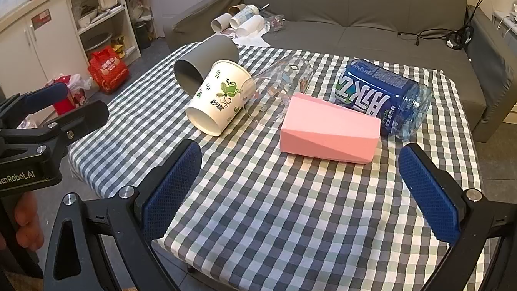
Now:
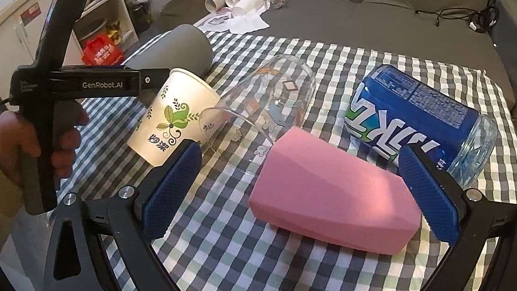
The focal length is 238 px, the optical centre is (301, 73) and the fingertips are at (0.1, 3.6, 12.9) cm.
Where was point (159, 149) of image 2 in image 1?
[218, 109]
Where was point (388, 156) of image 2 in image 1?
[362, 109]
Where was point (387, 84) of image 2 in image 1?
[359, 67]
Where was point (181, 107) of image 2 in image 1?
[231, 83]
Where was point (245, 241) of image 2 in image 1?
[273, 167]
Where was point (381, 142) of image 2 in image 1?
[357, 102]
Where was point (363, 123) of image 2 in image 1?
[346, 91]
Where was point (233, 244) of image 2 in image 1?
[266, 169]
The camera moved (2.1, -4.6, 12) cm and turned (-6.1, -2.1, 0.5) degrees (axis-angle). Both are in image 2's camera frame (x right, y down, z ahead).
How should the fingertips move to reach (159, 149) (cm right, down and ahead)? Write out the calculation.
In image 1: (218, 109)
Lens distortion: too large to triangulate
Depth by eye ≈ 15.1 cm
Right of the camera ≈ -10.8 cm
Down from the camera ≈ 5.8 cm
From the fingertips = (right, down, depth) − fingertips = (-10.8, 5.8, 15.1) − (0.1, 3.6, 12.9) = (-10.9, 2.2, 2.2) cm
Between the fingers? no
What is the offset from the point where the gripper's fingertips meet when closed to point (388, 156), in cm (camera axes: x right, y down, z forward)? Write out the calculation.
In image 1: (362, 109)
Lens distortion: significant, but it mostly cancels in the depth
Without the rotation = (362, 109) rotated by (6.1, 2.1, -0.5) degrees = (371, 83)
Shift in y = 83 − 156 = -73 px
Pixels from centre = 83 − 73 = 10 px
Depth = (focal length × move down − pixels from centre × move ahead) ÷ shift = (238 × (-4.6) − 10 × 12) ÷ (-73) = (-1094.8 − 120) ÷ (-73) = -1214.8 ÷ (-73) = 16.6 cm
Right of the camera ≈ 6.7 cm
Down from the camera ≈ 6.3 cm
From the fingertips = (right, down, depth) − fingertips = (6.7, 6.3, 16.6) − (0.1, 3.6, 12.9) = (6.6, 2.7, 3.7) cm
Between the fingers? no
